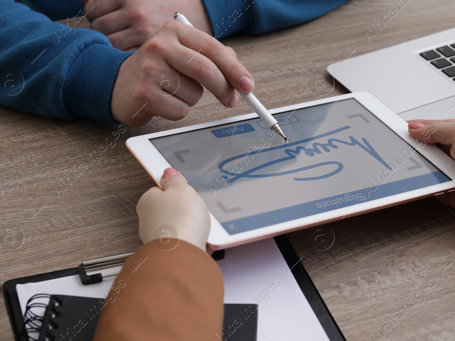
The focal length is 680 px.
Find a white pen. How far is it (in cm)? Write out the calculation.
Position in the image: (248, 97)
Opposite edges: (176, 12), (287, 140)
Apparent size = √((287 - 176)² + (140 - 12)²) = 169 px
Real size ≈ 13.6 cm
Distance from the camera = focal length × real size / apparent size = 680 × 13.6 / 169 = 54.7 cm
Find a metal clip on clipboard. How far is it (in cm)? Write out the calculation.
Position in the image: (113, 264)
Opposite edges: (79, 271), (224, 250)
Apparent size = √((224 - 79)² + (271 - 250)²) = 147 px
Real size ≈ 10.1 cm
Distance from the camera = focal length × real size / apparent size = 680 × 10.1 / 147 = 46.7 cm
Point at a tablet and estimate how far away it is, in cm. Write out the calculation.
Position in the image: (300, 169)
Opposite edges: (148, 171), (451, 159)
Apparent size = √((451 - 148)² + (171 - 159)²) = 303 px
Real size ≈ 23.1 cm
Distance from the camera = focal length × real size / apparent size = 680 × 23.1 / 303 = 51.8 cm
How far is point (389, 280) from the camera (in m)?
0.475
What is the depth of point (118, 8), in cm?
67.8
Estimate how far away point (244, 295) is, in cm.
46.0
